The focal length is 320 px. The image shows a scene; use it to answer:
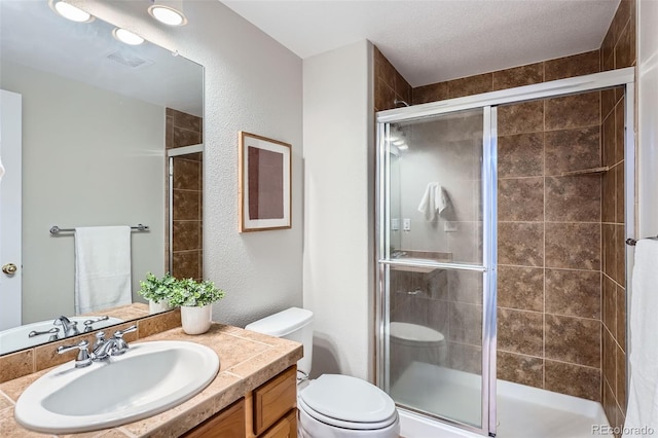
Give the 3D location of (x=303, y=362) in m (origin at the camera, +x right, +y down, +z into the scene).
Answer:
(-0.15, 0.83, 1.84)

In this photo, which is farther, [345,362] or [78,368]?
[345,362]

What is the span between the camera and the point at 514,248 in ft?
8.11

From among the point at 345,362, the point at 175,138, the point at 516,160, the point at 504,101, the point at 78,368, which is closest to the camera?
the point at 78,368

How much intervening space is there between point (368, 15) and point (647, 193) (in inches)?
61.3

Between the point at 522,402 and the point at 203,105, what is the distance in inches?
115

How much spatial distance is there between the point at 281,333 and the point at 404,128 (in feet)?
4.80

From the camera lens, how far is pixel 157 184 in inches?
56.0

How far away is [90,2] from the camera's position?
3.95 ft

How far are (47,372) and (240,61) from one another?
1.62 meters

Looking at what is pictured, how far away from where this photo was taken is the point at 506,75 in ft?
7.97

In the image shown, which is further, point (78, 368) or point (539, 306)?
point (539, 306)

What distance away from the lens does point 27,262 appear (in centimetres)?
105

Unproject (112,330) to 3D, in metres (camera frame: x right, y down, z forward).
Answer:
(-0.83, 0.43, 1.23)

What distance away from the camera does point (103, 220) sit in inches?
48.9

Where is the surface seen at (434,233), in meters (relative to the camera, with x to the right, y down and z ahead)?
(0.65, 0.09, 1.97)

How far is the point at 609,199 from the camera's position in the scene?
1.94 metres

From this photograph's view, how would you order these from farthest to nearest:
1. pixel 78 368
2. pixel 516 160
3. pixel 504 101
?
pixel 516 160
pixel 504 101
pixel 78 368

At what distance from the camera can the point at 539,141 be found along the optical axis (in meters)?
2.37

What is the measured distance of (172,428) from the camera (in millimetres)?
790

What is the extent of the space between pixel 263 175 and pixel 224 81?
539mm

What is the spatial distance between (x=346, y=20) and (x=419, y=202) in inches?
44.8
